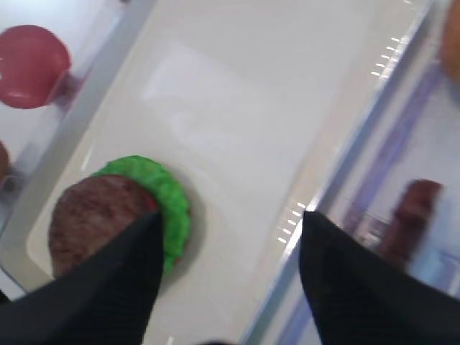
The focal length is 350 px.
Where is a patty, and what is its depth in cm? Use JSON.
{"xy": [95, 208], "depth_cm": 26.0}
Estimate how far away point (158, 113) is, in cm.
32.3
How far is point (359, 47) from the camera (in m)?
0.27
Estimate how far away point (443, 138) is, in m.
0.24
